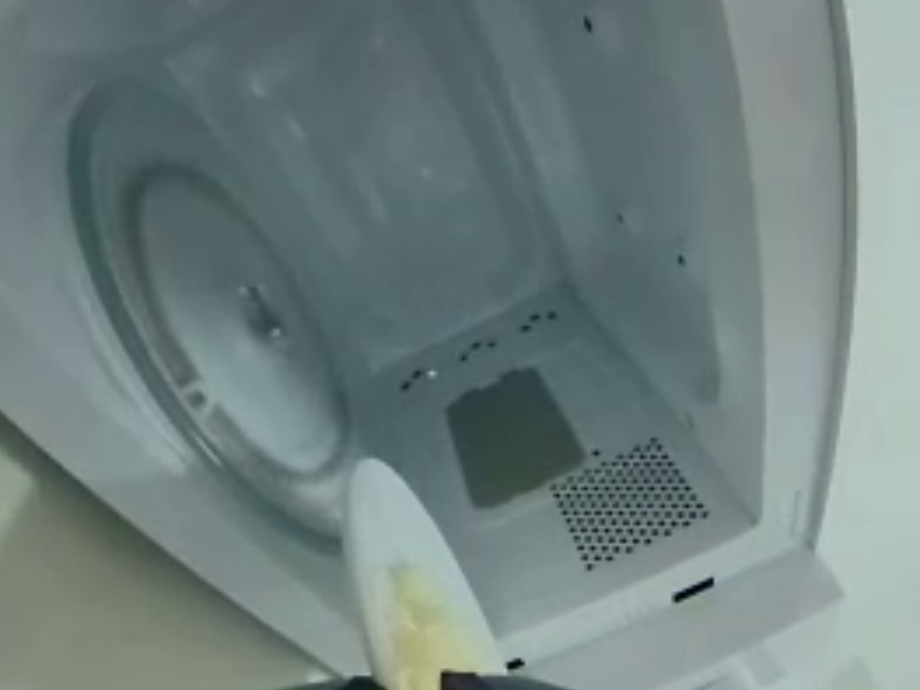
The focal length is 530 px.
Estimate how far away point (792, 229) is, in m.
0.124
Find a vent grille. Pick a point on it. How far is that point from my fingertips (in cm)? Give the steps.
Where the fingertips would meet: at (460, 665), depth ≈ 11.0 cm
Vent grille: at (631, 502), depth ≈ 25.6 cm
Ahead = object depth - fingertip depth = 25.6 - 11.0 = 14.6 cm
Right of the fingertips ≈ 9.7 cm
Down from the fingertips ≈ -1.3 cm
Total distance = √(ahead² + right² + down²) = √(14.6² + 9.7² + (-1.3)²) = 17.6 cm
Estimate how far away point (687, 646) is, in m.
0.233
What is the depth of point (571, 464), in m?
0.290
